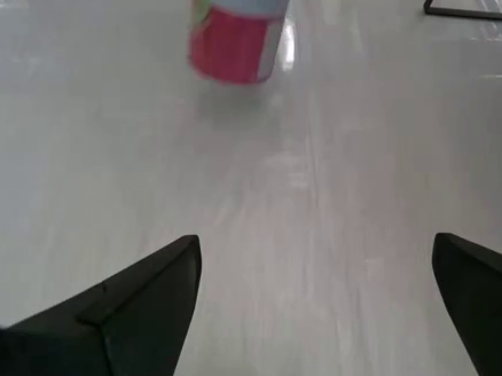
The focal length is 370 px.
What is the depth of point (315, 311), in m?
0.24
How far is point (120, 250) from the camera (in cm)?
23.9
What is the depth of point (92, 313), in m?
0.06
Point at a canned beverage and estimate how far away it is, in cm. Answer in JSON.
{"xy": [237, 13], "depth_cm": 23.7}
